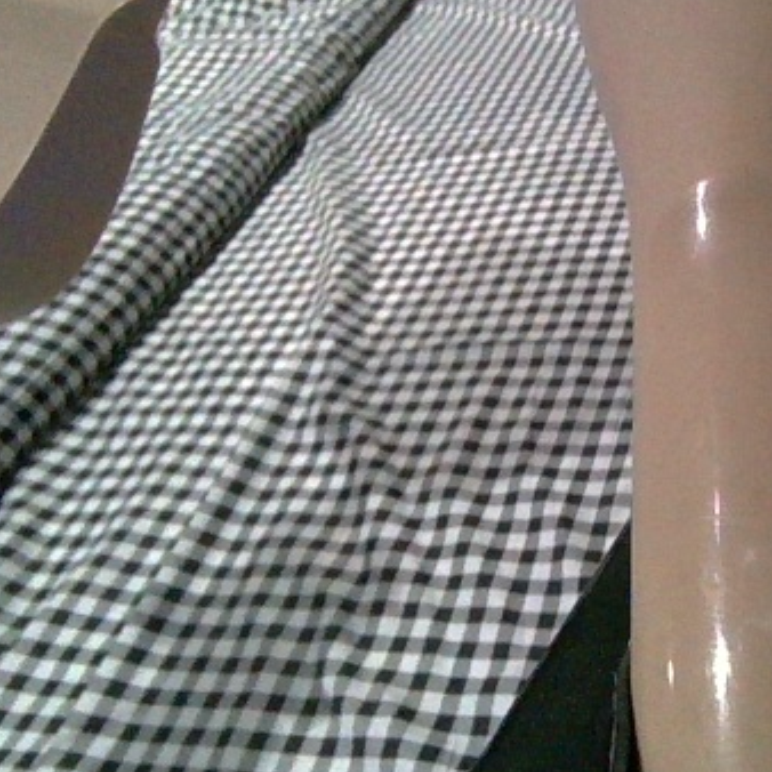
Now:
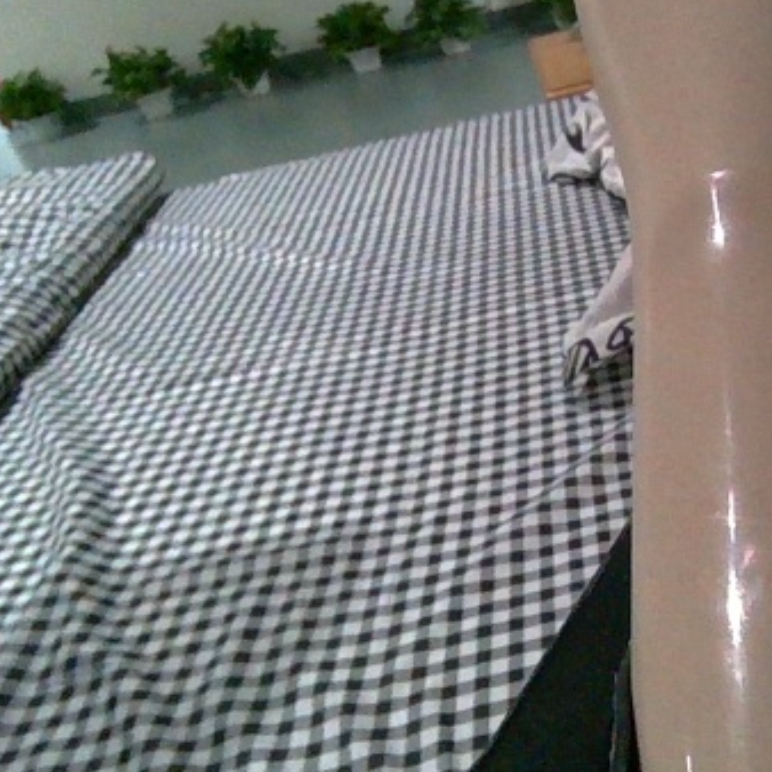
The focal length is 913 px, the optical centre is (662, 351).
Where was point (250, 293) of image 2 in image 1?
[517, 65]
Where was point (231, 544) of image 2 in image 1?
[473, 328]
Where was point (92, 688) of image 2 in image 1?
[338, 447]
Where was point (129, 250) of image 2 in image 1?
[410, 10]
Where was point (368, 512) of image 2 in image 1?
[609, 316]
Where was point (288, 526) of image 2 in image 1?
[529, 318]
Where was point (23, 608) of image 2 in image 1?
[288, 357]
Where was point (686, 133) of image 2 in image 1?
moved
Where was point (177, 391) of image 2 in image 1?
[439, 161]
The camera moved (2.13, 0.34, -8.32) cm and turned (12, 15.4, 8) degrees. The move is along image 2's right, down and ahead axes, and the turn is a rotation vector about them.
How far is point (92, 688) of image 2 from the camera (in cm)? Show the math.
Same point in image 1: (338, 447)
Lens distortion: too large to triangulate
Estimated depth ≈ 58.1 cm
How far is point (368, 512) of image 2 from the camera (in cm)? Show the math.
Same point in image 1: (609, 316)
Lens distortion: small
Corrected for the turn = (609, 316) rotated by (-12, -15.4, -8) degrees = (359, 539)
Parallax in y = 539 - 512 = 27 px
Pixels from centre = 539 - 351 = 188 px
Depth = (focal length · move down - pixels from centre · move ahead) / parallax = (913 · 0.34 - 188 · (-8.32)) / 27 = (310.42 - (-1564.16)) / 27 = 1874.58 / 27 = 69.4 cm
